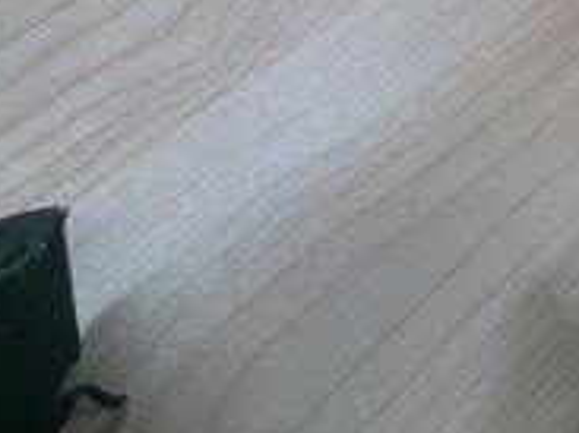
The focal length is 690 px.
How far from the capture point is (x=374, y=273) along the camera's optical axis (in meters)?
0.106

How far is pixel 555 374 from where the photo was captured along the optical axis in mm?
99

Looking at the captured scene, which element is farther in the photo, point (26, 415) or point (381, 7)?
point (381, 7)

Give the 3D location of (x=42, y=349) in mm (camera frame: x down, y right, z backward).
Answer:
(16, -29, -79)

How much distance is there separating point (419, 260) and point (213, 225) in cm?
3.3

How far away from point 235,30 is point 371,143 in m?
0.035

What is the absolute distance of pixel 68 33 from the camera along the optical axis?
0.129 m

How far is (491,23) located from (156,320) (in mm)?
82

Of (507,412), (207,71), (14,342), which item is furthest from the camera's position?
(207,71)

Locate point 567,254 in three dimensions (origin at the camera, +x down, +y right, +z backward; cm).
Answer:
(0.6, 4.4, -10.8)

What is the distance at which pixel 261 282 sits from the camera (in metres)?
0.105

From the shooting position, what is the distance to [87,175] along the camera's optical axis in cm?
11.5

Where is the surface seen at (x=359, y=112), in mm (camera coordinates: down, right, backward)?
(-18, 12, -121)

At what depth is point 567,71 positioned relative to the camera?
12.6cm

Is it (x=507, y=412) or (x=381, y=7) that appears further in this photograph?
(x=381, y=7)

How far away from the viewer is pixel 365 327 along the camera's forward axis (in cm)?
10.2

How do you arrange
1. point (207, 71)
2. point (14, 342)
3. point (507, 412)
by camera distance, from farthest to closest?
point (207, 71), point (507, 412), point (14, 342)

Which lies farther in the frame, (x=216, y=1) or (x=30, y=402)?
(x=216, y=1)

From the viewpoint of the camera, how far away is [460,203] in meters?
0.112

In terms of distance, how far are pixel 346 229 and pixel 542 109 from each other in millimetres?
42

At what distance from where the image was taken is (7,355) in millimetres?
72

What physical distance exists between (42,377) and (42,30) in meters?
0.075
